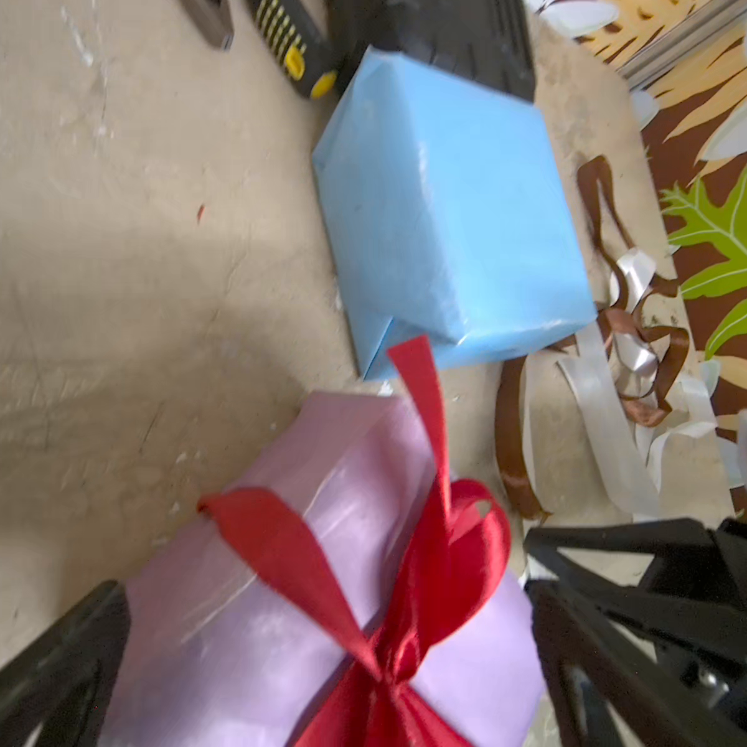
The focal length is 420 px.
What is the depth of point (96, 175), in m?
0.19
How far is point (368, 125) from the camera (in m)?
0.20
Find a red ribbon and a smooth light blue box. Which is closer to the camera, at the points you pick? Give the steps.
Red ribbon: at (392, 704), depth ≈ 12.1 cm
Smooth light blue box: at (437, 180), depth ≈ 19.2 cm
Depths: 12.1 < 19.2
Closer to the camera: red ribbon
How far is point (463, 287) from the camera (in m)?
0.19
